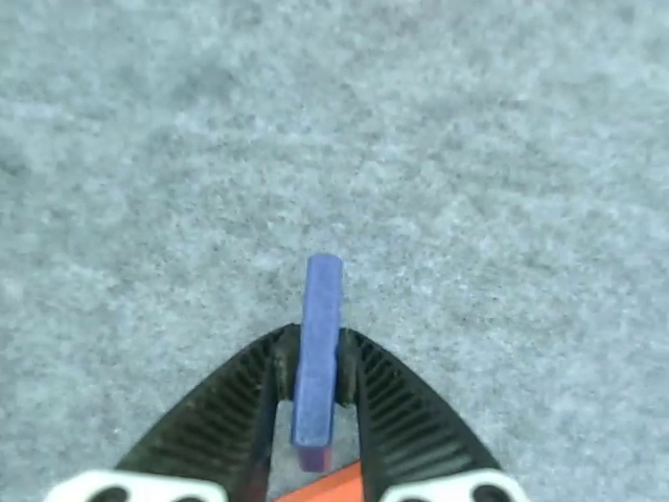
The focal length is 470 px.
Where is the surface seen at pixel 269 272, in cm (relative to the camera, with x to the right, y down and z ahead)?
(-2.3, 0.6, 13.9)

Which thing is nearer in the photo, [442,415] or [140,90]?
[442,415]

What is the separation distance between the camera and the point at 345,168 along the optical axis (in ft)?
0.432

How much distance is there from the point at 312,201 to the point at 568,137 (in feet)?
0.240

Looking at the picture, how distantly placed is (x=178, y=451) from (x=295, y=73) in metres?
0.093

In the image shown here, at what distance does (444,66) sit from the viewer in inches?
4.91

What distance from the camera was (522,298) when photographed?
0.468 ft

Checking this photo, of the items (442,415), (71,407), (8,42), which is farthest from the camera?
(71,407)

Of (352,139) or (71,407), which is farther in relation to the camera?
(71,407)

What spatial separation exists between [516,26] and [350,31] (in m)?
0.043

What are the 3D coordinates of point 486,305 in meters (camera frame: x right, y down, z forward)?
(0.042, 0.016, 0.143)

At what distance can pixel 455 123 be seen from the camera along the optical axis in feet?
0.423

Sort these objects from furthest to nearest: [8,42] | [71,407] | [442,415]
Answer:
1. [71,407]
2. [8,42]
3. [442,415]

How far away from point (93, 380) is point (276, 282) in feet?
0.217

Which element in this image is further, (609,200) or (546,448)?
(546,448)

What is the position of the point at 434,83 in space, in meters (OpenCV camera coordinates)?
(0.023, -0.045, 0.126)

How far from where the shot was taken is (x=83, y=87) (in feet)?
0.410

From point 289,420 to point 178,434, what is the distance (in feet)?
0.236

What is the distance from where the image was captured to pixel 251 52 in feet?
0.404

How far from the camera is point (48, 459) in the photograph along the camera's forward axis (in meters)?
0.154

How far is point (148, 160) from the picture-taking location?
130 mm

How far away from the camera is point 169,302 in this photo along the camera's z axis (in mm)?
141

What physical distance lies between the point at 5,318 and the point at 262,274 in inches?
3.11
